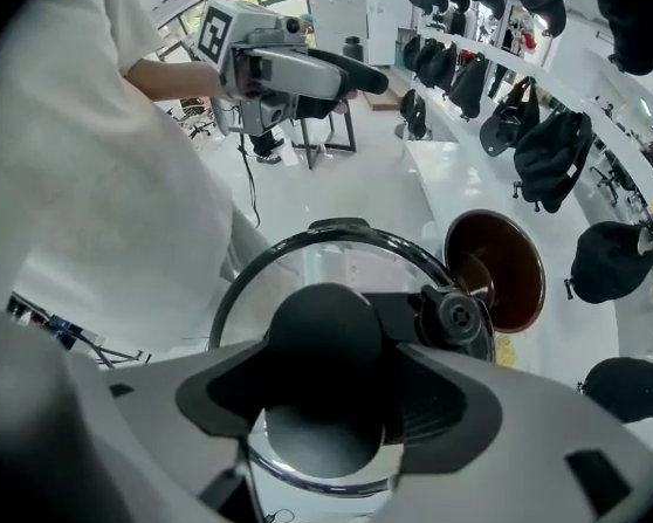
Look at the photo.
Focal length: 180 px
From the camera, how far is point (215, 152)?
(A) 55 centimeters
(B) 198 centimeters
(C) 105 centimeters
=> (B)
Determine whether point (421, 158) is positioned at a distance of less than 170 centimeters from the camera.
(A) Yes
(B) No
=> (A)
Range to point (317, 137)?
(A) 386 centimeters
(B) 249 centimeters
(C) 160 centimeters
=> (C)
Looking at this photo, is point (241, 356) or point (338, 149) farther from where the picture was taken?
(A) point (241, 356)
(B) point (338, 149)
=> (B)
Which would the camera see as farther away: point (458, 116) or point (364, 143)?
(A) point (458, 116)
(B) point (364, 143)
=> (B)
